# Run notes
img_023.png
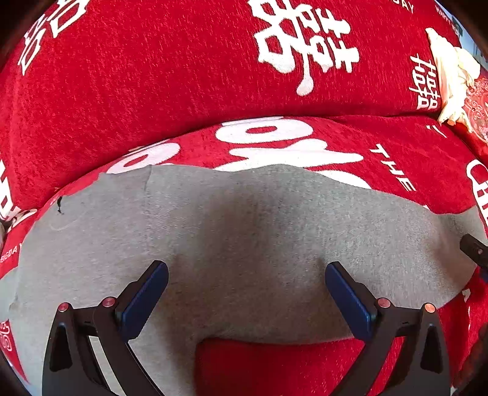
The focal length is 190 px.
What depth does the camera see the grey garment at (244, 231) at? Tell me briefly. Roughly 13.7 cm from the viewpoint.
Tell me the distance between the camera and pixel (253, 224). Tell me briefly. Depth: 13.9 cm.
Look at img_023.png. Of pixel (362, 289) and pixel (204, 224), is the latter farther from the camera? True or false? true
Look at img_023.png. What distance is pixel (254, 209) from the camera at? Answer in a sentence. Its depth is about 14.6 cm.
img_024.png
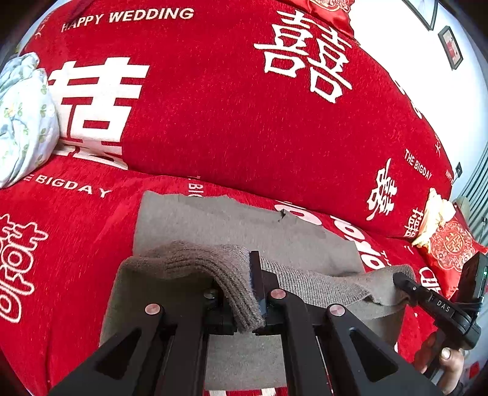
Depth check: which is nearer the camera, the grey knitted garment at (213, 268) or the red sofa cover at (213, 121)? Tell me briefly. The grey knitted garment, I think.
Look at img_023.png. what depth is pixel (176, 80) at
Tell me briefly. 18.8 cm from the camera.
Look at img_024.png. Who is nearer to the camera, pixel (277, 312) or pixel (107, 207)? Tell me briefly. Closer: pixel (277, 312)
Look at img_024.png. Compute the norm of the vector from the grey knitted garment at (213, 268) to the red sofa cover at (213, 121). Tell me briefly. roughly 32.9 cm
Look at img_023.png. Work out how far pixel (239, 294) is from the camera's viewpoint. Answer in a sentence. It's 11.0 cm away.
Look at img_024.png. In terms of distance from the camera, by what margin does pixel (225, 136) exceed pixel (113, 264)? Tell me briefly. 16.2 cm more distance.
